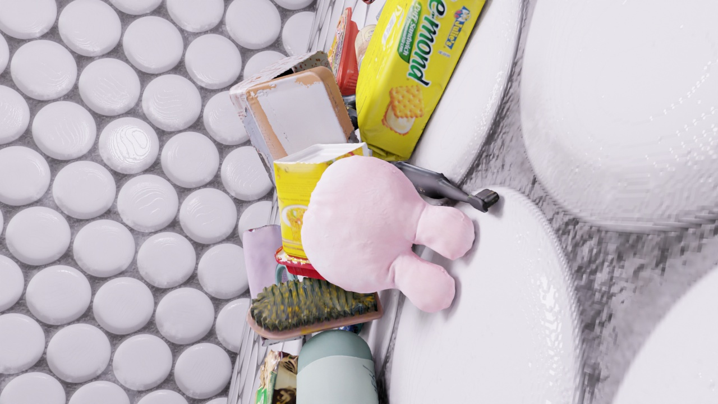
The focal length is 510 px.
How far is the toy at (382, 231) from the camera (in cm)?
44.2
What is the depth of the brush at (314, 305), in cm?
56.9
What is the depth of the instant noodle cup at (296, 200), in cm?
55.1
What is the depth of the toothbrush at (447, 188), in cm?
46.8
